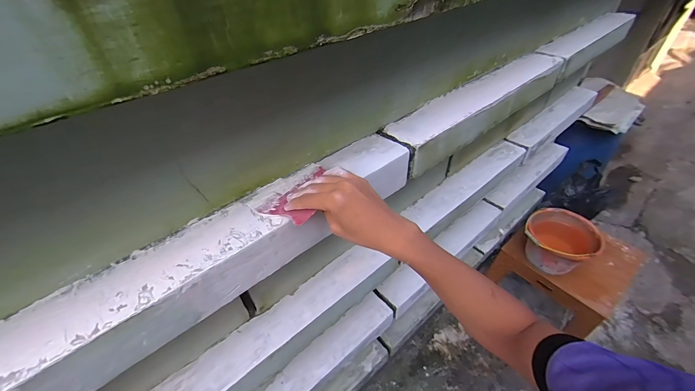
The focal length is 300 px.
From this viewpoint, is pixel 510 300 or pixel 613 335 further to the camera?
pixel 613 335

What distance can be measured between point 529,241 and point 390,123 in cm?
105.7

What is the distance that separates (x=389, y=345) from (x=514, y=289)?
3.644ft

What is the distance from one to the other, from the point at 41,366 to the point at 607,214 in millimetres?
2881

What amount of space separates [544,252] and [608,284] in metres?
0.257

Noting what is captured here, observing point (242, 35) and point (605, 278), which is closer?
point (242, 35)

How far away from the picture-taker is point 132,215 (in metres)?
0.355

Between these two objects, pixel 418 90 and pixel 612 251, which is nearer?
pixel 418 90

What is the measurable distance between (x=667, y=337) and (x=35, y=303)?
7.340ft

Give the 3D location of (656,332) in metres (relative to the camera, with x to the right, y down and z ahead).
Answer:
(1.506, 0.669, 1.449)

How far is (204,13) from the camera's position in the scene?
0.210 meters

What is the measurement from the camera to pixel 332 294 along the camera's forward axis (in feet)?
2.039

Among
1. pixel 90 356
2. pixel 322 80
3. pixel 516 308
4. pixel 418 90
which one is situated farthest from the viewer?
pixel 418 90

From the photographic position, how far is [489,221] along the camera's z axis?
3.891 ft

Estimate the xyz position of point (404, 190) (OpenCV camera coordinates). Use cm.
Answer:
(14.6, -1.3, 75.6)

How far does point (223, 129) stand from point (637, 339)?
2062 mm

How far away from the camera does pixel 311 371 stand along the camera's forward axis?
767mm

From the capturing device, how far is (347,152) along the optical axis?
1.674 feet

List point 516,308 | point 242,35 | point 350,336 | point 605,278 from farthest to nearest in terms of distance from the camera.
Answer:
point 605,278
point 350,336
point 516,308
point 242,35

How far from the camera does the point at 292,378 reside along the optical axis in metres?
0.754

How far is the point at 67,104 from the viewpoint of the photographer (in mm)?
188

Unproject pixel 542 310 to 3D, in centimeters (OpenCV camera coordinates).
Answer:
(111.1, 65.2, 168.8)

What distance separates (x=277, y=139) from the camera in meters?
0.444
